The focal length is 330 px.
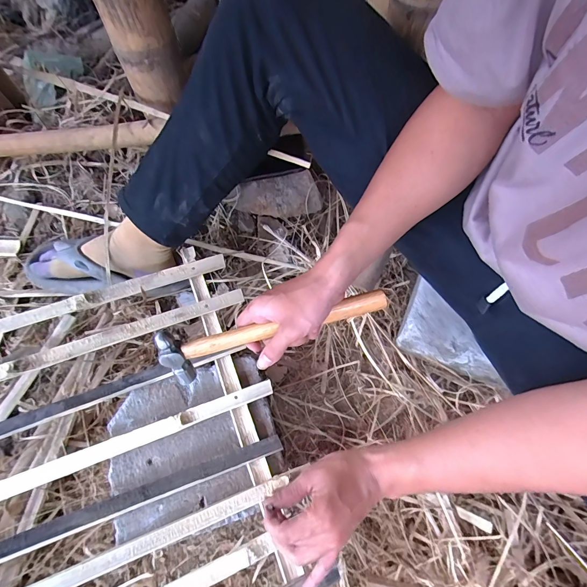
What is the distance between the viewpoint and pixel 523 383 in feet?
1.202

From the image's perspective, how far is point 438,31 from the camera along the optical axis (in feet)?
0.908

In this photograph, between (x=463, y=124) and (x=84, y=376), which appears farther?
(x=84, y=376)

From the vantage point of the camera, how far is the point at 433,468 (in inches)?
12.63

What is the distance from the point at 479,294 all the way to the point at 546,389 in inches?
4.61

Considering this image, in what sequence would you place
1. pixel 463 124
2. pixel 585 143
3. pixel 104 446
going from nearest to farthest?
pixel 585 143
pixel 463 124
pixel 104 446

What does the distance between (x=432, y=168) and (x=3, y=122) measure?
845 mm

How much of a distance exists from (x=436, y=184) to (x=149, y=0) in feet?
1.656

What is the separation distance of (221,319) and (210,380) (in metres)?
0.116

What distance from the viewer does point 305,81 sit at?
0.361 metres

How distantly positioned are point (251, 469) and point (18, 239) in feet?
2.053

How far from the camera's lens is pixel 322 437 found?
1.670ft

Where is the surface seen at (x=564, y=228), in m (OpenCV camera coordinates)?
(0.182, -0.043, 0.221)

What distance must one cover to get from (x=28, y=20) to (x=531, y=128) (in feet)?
4.533

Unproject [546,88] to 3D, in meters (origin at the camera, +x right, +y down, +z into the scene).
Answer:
(0.156, -0.126, 0.204)

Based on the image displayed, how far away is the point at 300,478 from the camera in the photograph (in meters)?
0.365

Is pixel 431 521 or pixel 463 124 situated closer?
pixel 463 124

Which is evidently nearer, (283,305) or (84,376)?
(283,305)

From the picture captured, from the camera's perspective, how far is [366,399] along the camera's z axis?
54.2cm

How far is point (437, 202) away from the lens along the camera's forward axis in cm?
34.2

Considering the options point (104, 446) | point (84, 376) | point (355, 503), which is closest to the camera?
point (355, 503)

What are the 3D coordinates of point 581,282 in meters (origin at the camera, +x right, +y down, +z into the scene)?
(0.206, -0.008, 0.236)

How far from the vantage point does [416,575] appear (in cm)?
39.5
